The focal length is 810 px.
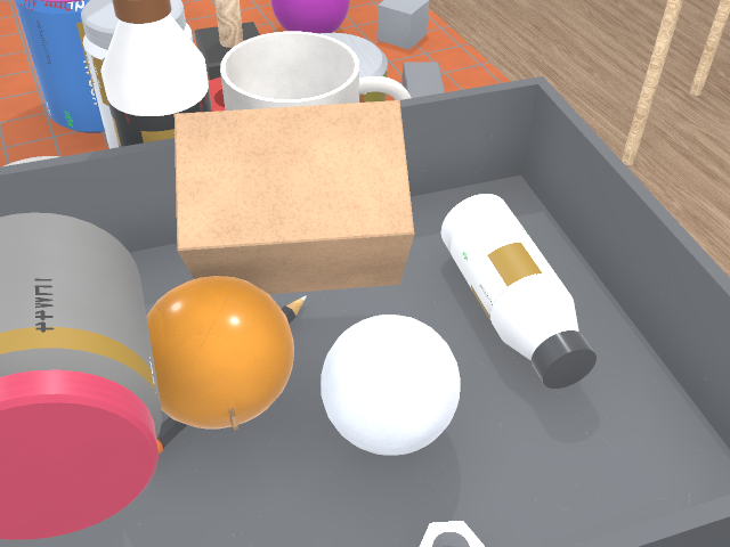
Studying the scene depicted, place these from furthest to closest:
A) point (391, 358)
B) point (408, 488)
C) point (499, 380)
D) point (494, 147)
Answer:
point (494, 147) → point (499, 380) → point (408, 488) → point (391, 358)

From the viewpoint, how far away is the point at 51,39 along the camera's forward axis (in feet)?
1.757

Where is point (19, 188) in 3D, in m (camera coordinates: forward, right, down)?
(0.444, -0.190, -0.047)

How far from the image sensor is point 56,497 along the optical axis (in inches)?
11.64

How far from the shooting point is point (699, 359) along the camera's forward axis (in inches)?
16.13

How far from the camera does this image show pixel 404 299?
47.3cm

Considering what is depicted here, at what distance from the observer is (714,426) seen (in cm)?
41.0

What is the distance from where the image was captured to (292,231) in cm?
34.9

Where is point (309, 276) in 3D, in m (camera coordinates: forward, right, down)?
(0.400, -0.027, 0.001)

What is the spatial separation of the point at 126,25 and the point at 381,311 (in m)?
0.210

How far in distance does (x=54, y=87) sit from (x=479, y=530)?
16.38 inches

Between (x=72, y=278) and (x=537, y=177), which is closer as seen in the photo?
(x=72, y=278)

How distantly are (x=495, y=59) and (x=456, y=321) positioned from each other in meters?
1.790

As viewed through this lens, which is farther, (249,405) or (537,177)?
(537,177)

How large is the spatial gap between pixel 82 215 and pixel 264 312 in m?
0.166

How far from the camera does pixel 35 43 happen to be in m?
0.545

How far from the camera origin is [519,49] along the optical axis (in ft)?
7.105
